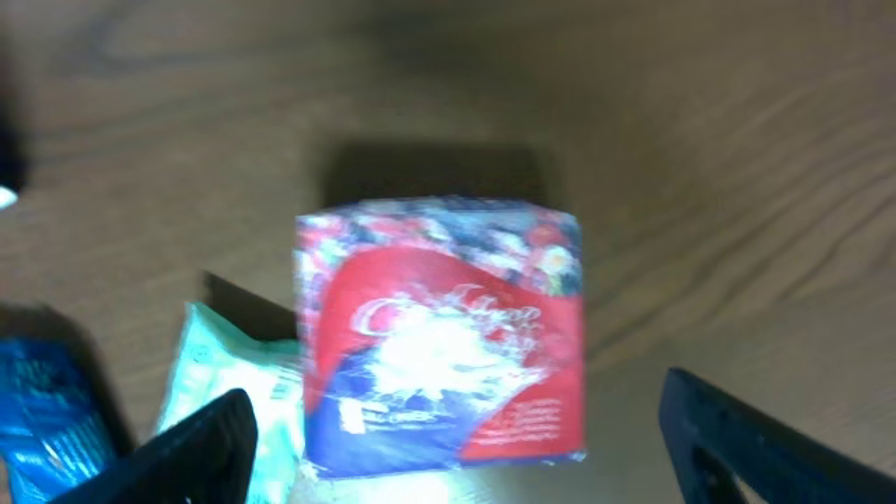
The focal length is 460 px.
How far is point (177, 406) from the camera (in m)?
0.216
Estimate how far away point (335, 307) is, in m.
0.168
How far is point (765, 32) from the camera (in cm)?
27.0
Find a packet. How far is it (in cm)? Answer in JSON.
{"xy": [440, 279], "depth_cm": 16.8}
